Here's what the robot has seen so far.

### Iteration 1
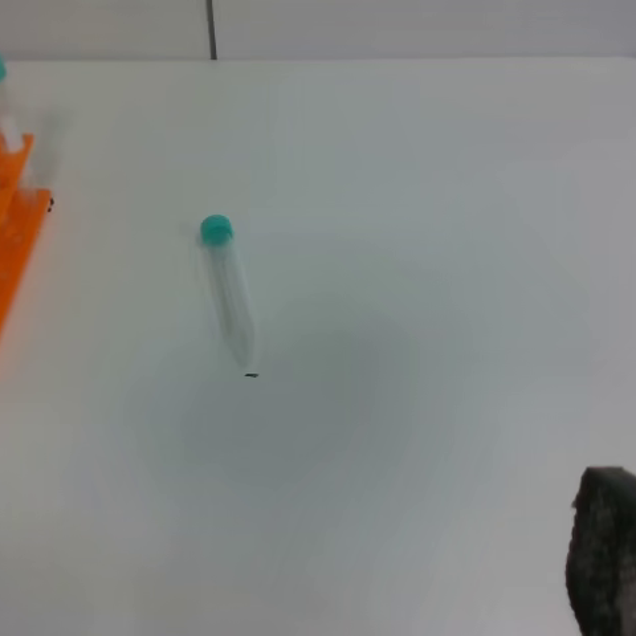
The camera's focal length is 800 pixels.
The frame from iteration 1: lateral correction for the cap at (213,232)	left

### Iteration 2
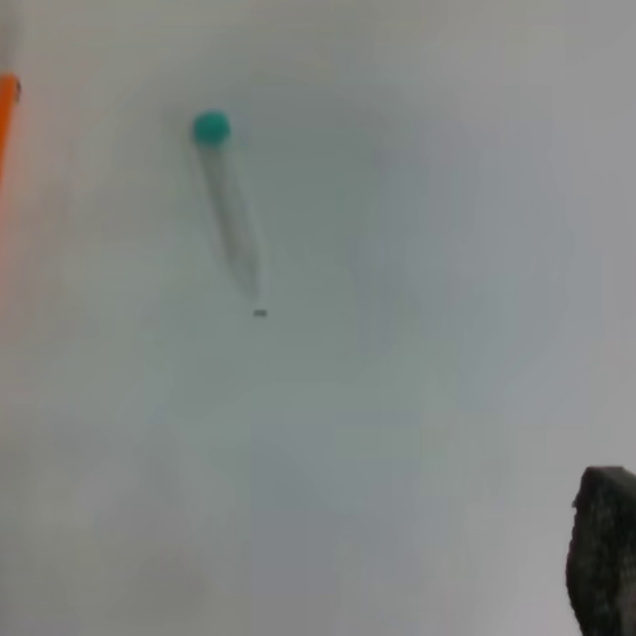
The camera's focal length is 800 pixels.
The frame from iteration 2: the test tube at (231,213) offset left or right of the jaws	left: 0.5 inches

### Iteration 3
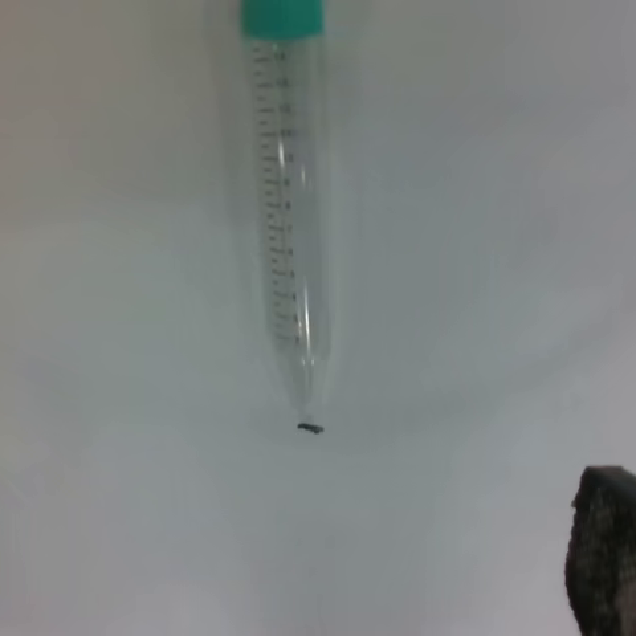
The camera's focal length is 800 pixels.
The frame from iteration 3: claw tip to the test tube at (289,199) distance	5.3 inches

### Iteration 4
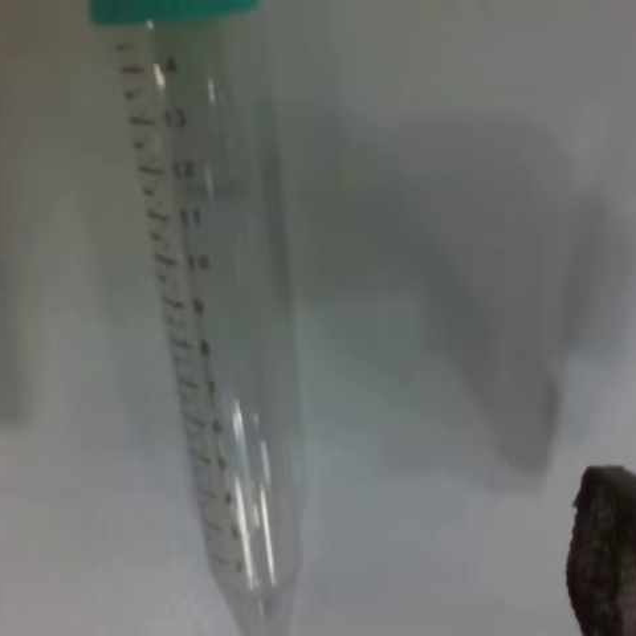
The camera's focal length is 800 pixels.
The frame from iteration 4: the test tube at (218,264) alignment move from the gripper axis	left: 0.4 inches, up: 1.3 inches

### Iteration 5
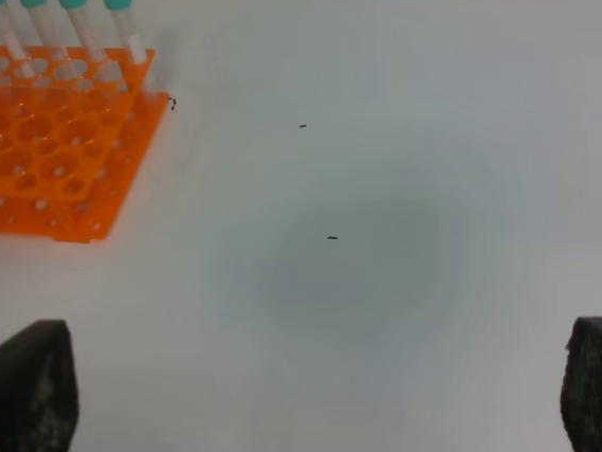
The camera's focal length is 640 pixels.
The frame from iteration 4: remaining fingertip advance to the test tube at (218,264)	1.0 inches
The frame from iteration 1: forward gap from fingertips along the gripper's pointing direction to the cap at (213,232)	17.2 inches
